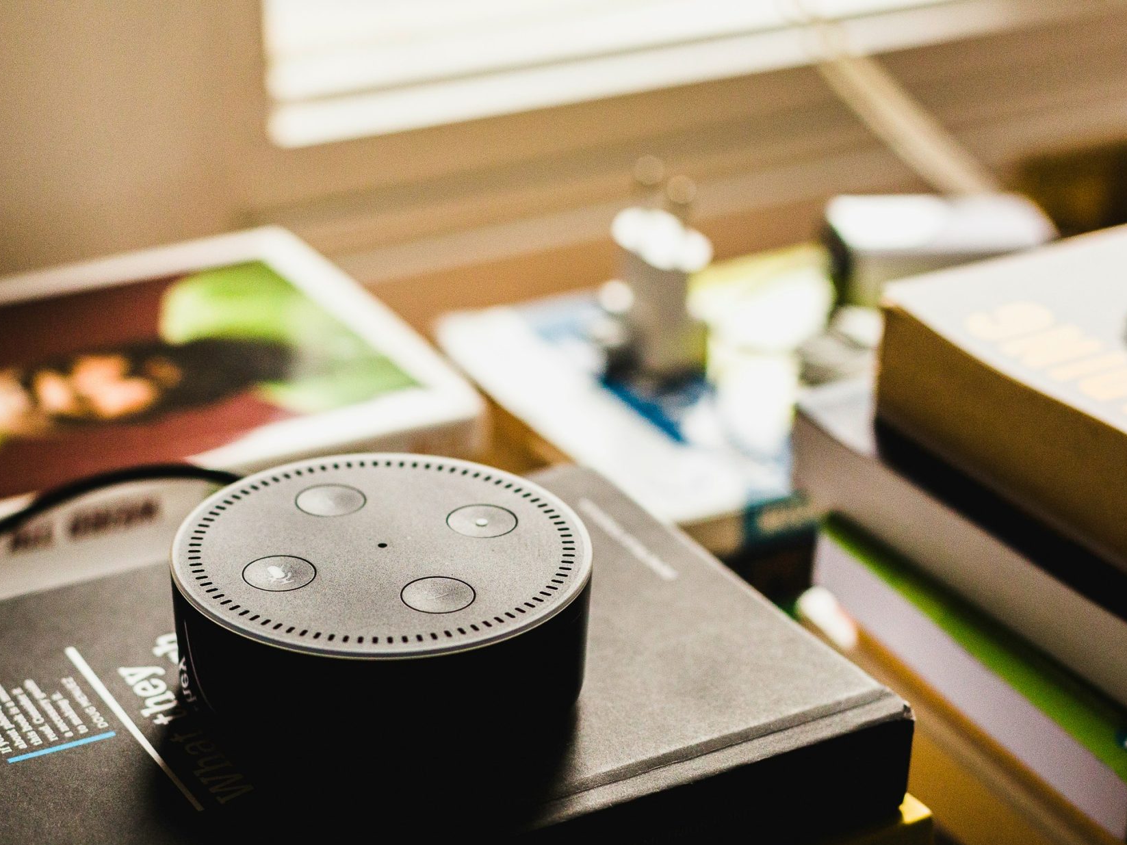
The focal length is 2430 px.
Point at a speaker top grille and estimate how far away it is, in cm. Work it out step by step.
Pixel: (382, 555)
Edge pixels: (172, 559), (588, 552)
Size in the image = sqrt((588 - 172)**2 + (559 - 552)**2) = 416 px
True size ~ 8.4 cm
Distance from the camera = focal length * true size / size in the image = 2430 * 8.4 / 416 = 49.1 cm
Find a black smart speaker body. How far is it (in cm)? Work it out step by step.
Pixel: (382, 612)
Edge pixels: (175, 608), (585, 615)
Size in the image = sqrt((585 - 175)**2 + (615 - 608)**2) = 410 px
True size ~ 8.0 cm
Distance from the camera = focal length * true size / size in the image = 2430 * 8.0 / 410 = 47.4 cm
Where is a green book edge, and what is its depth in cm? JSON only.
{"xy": [1023, 668], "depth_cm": 58.5}
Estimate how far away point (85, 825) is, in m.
0.466
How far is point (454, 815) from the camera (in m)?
0.470
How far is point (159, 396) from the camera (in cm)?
70.2
